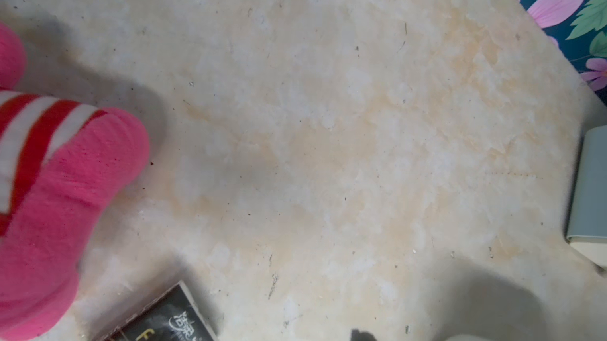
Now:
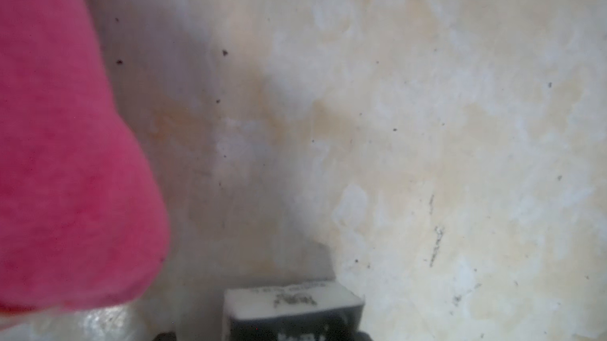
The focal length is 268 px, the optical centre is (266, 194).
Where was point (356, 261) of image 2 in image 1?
[218, 291]
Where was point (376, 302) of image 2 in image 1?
[231, 319]
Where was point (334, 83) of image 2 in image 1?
[215, 185]
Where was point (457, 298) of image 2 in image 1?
[286, 323]
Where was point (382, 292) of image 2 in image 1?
[235, 312]
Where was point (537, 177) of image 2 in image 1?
[339, 250]
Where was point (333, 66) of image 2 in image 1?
[215, 176]
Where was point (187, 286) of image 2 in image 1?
[107, 294]
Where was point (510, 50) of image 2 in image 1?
[321, 178]
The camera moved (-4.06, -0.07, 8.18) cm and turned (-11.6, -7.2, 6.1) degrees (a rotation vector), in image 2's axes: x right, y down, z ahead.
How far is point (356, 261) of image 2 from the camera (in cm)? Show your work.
Match in image 1: (218, 291)
Lens distortion: small, but non-square pixels can throw off triangulation
Estimated depth ≈ 10.9 cm
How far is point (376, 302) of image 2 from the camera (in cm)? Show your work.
Match in image 1: (231, 319)
Lens distortion: small, but non-square pixels can throw off triangulation
Estimated depth ≈ 11.3 cm
